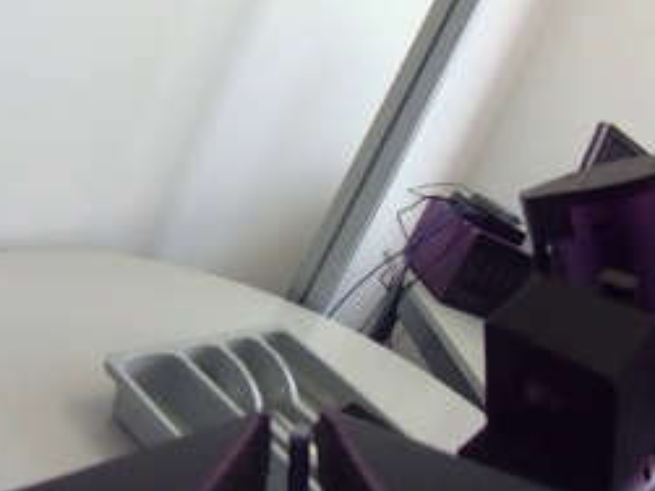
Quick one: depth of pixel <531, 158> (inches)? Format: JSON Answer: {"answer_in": 82.3}
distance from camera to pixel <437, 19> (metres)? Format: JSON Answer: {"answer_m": 0.883}
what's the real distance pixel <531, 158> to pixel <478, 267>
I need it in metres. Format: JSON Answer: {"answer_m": 0.911}
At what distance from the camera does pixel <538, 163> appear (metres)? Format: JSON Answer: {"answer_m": 2.074}
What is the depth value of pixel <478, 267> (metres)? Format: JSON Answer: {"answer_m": 1.362}
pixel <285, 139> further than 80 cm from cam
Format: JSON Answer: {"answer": true}
